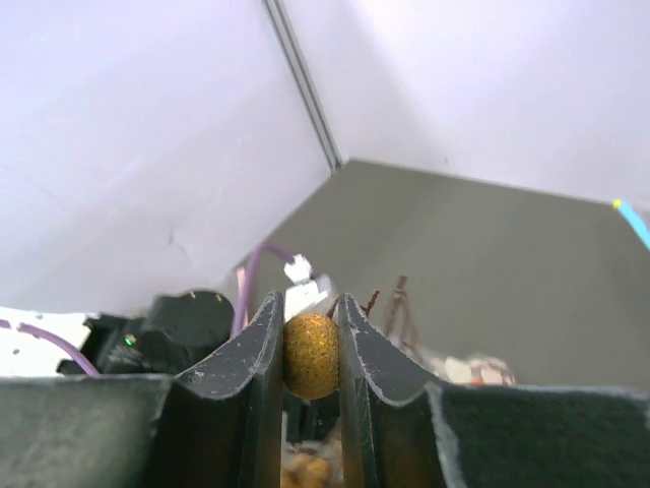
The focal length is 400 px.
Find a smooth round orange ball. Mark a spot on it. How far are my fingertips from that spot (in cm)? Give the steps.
Where the fingertips would meet: at (314, 301), depth ~ 14.9 cm
Smooth round orange ball: at (310, 353), depth ~ 12.2 cm
Ahead = object depth - fingertip depth = 12.2 - 14.9 = -2.7 cm
Right of the fingertips ~ -0.1 cm
Down from the fingertips ~ 1.2 cm
Total distance = sqrt(ahead**2 + right**2 + down**2) = sqrt((-2.7)**2 + (-0.1)**2 + 1.2**2) = 3.0 cm
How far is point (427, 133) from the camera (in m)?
0.841
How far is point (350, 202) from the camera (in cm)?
92.3
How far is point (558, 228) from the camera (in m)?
0.671
